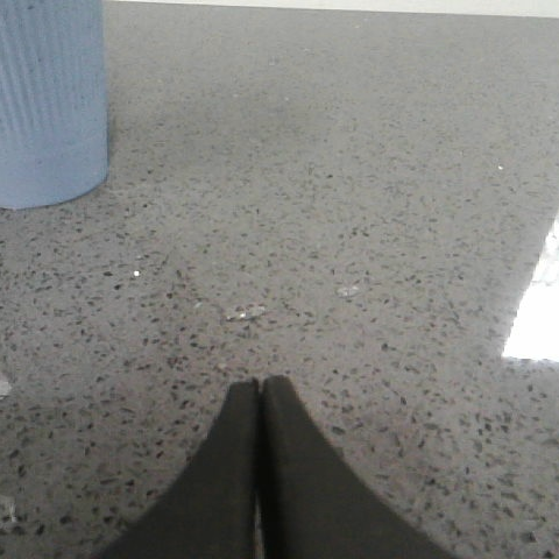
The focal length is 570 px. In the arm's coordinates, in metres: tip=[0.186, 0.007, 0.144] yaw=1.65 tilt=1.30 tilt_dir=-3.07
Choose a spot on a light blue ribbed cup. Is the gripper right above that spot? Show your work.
Light blue ribbed cup: pixel (11, 72)
Where the gripper would land: (268, 509)
Offset right in the image ≈ -0.084 m
Offset up in the image ≈ 0.123 m
Image right, in the arm's axes = (cos(yaw), sin(yaw)) = (cos(1.65), sin(1.65)) = (-0.079, 0.997)
Image up, in the arm's axes = (-sin(yaw), cos(yaw)) = (-0.997, -0.079)
Move = offset right * image right + offset up * image up = -0.084 * (-0.079, 0.997) + 0.123 * (-0.997, -0.079) = (-0.116, -0.093) m
Target = tip + move = (0.186, 0.007) + (-0.116, -0.093) = (0.070, -0.086) m
Distance to move = sqrt((-0.116)^2 + (-0.093)^2) = 0.149 m
Lined up (within 0.02 m)? 0.149 >= 0.02, so no
